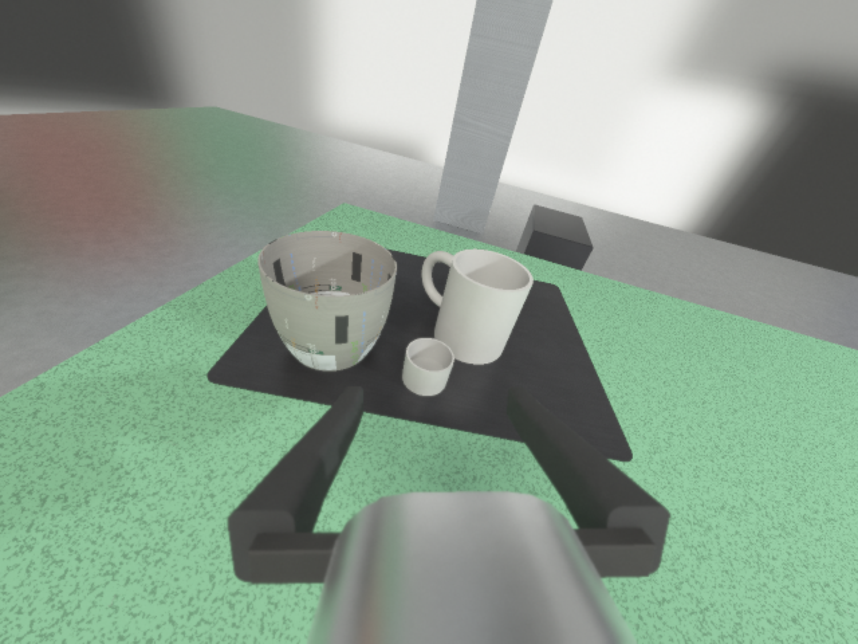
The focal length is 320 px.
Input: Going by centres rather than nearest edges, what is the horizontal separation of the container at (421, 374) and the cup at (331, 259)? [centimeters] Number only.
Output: 8.3
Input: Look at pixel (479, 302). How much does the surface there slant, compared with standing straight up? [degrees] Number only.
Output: 0
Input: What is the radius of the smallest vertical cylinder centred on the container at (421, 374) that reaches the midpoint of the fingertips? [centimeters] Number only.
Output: 6.9
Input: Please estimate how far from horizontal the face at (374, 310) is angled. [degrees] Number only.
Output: 87
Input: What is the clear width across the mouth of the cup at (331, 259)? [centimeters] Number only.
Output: 8.7
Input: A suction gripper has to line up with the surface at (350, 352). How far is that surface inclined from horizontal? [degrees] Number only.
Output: 75
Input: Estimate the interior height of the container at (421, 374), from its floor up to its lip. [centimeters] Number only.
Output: 2.0
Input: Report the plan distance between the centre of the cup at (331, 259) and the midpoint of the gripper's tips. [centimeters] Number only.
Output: 12.0
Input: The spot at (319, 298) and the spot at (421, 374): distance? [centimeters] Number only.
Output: 8.9
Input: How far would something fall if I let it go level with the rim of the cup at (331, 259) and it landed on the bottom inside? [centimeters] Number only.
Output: 7.2
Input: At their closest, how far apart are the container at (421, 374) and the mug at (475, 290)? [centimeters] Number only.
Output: 1.9
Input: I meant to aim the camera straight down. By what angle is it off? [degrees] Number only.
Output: 52
